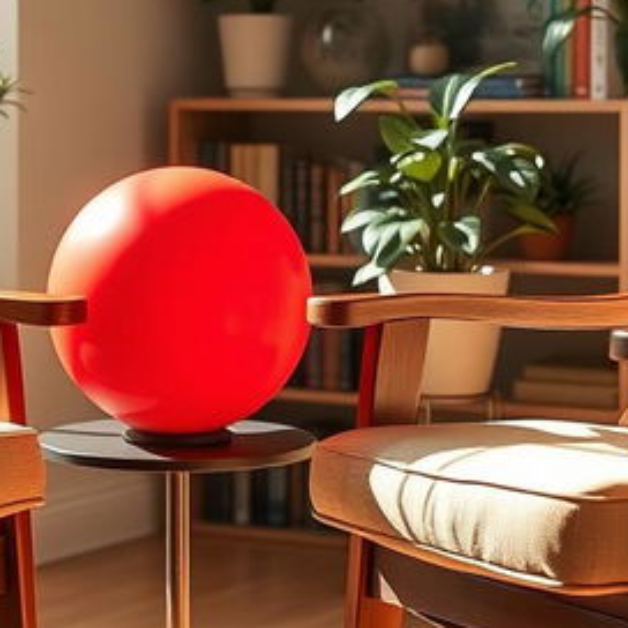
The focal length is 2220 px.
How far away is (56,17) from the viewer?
4320 millimetres

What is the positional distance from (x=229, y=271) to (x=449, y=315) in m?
0.34

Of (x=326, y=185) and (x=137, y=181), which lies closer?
(x=137, y=181)

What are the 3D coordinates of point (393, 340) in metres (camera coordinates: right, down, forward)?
(0.10, 0.03, 2.78)

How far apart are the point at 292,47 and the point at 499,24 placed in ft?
1.60

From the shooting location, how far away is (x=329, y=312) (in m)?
2.72

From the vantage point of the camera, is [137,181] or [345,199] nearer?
[137,181]

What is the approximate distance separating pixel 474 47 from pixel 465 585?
2319 mm

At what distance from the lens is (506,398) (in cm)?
465

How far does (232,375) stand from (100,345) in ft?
0.59

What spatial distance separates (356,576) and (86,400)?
1859 millimetres

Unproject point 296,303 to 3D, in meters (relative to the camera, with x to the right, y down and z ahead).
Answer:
(-0.02, -0.01, 3.02)

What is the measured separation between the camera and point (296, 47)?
4.91 meters

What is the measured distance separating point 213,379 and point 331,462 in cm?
38

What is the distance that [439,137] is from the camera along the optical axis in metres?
4.06

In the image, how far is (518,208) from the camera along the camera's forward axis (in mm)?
4155

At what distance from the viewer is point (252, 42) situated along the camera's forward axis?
4.64 m

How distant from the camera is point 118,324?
2937mm

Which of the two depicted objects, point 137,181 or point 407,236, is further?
point 407,236

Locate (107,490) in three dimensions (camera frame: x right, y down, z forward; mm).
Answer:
(-426, 365, 4559)

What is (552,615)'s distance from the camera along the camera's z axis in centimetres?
243
